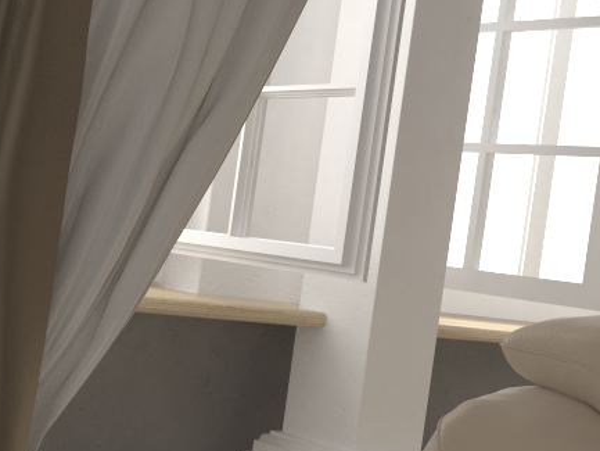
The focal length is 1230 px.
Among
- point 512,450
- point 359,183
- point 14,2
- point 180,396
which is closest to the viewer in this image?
point 512,450

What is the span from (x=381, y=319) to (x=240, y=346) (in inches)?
15.0

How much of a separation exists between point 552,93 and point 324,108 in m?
1.02

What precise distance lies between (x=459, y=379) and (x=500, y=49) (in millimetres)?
876

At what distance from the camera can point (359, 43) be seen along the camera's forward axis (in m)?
2.49

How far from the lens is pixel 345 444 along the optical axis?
239 centimetres

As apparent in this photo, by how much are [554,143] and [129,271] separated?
2.25m

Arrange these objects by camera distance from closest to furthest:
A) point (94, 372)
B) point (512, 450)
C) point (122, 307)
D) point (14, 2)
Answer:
point (512, 450) → point (14, 2) → point (122, 307) → point (94, 372)

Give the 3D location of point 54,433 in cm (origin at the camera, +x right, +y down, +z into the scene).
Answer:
(-47, 40, 232)

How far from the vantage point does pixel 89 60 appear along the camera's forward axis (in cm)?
150

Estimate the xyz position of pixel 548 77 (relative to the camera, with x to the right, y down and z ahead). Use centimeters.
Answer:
(69, -41, 352)

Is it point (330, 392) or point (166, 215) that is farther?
point (330, 392)

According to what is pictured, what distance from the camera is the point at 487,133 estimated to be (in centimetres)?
278

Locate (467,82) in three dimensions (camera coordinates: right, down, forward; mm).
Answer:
(335, -287, 2521)

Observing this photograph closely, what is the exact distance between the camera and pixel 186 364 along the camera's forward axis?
8.32 ft

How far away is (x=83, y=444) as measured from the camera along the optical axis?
2.37 meters

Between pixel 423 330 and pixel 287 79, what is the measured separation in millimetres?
622

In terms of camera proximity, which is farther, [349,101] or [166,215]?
[349,101]

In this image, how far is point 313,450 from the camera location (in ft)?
7.90

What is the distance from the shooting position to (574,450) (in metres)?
1.26

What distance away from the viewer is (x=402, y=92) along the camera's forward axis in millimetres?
2391

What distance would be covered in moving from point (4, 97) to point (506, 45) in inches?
66.4

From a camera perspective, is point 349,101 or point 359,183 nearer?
point 359,183
